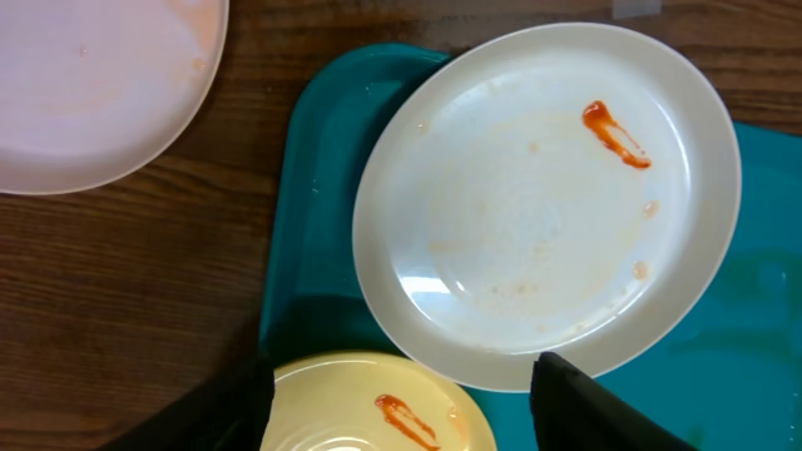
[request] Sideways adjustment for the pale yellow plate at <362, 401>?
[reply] 2.3 cm to the left or so.
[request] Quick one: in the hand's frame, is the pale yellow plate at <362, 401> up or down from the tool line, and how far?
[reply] Offset is 12.5 cm down.
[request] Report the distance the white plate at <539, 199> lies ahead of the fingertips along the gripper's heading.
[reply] Still 13.4 cm.
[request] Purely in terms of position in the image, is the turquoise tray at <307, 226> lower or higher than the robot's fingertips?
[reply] The turquoise tray at <307, 226> is higher in the image.
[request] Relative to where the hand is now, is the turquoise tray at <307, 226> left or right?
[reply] Easy: left.
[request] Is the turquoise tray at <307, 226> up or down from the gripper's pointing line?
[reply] You'd move down.
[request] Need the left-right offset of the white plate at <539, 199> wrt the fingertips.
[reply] 7.5 cm to the right, approximately.
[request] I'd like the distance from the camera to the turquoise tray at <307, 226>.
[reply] It's about 21.4 cm away.
